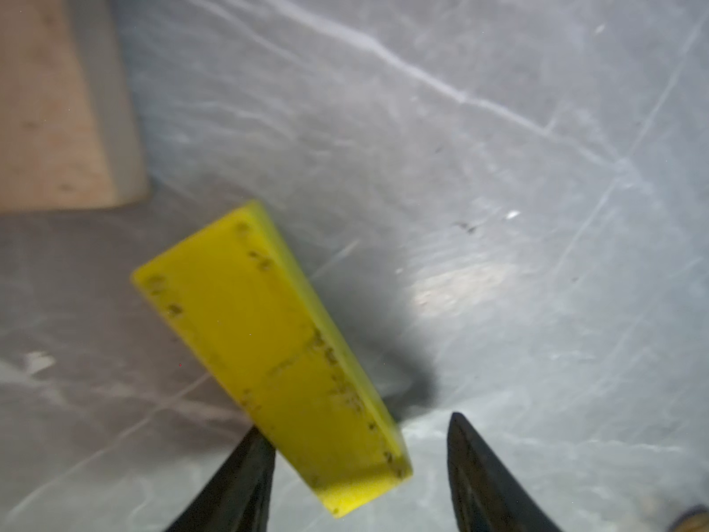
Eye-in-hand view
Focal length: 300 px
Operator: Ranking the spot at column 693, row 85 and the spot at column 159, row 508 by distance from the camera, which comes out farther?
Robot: The spot at column 159, row 508.
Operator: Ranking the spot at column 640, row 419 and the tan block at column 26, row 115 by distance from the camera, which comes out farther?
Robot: The spot at column 640, row 419.
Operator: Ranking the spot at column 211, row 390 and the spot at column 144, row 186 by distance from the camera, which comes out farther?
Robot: The spot at column 211, row 390.
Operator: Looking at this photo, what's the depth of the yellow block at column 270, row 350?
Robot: 7.1cm.
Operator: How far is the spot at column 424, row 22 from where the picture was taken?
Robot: 6.7cm.
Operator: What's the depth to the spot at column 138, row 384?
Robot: 8.7cm.
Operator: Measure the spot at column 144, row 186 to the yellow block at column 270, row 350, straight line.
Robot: 4.5cm.
